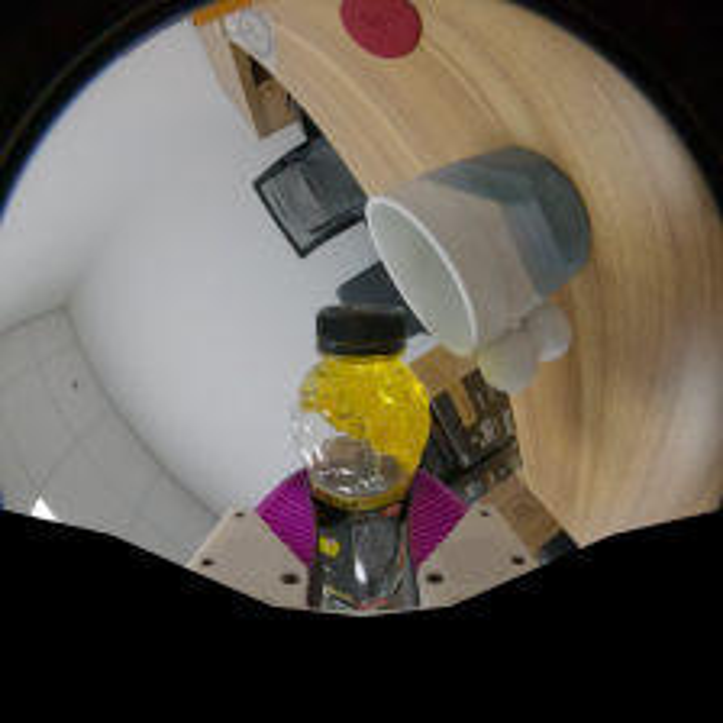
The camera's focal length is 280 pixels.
How much distance separates the camera from pixel [524, 253]? Tell me briefly. Answer: Approximately 0.089 metres.
does the camera sit more than 0.13 metres from pixel [553, 482]
Yes or no? Answer: Yes
Estimate depth: the tilted white cup at [453, 266]. Answer in a sentence. Answer: I'd estimate 0.087 metres.
